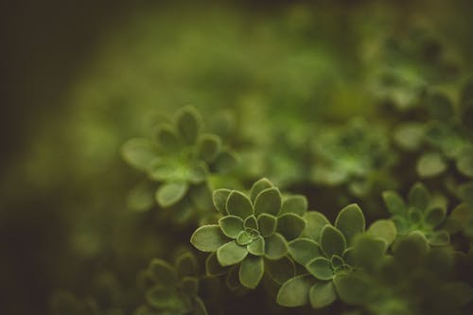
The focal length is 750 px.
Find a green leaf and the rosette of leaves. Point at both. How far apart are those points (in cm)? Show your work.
Green leaf: pixel (350, 221), depth ~ 29.3 cm
Rosette of leaves: pixel (331, 255), depth ~ 29.3 cm
Difference across the image ~ 1.5 cm
Depth difference = 29.3 - 29.3 = 0.0 cm
Distance = sqrt(difference across the image**2 + depth difference**2) = sqrt(1.5**2 + 0.0**2) = 1.5 cm
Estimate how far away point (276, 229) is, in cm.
29.7
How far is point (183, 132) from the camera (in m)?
0.34
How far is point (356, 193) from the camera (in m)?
0.33
